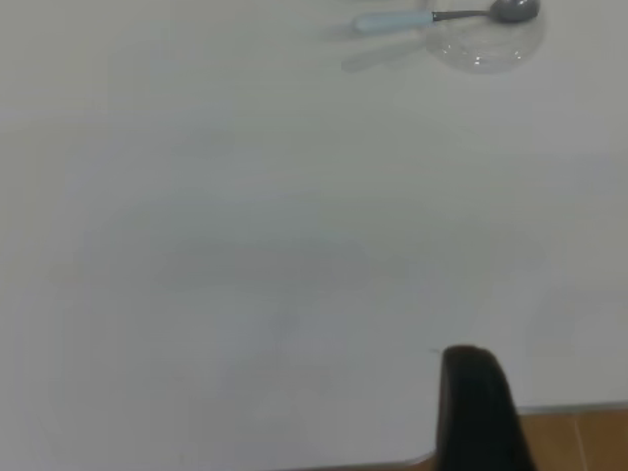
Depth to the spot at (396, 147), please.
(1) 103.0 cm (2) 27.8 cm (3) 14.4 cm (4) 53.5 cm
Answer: 4
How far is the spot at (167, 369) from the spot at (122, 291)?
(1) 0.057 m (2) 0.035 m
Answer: 1
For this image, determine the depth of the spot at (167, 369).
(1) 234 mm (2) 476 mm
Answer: 2
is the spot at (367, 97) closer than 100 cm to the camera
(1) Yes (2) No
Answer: 1
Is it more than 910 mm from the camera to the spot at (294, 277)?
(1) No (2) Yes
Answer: 1
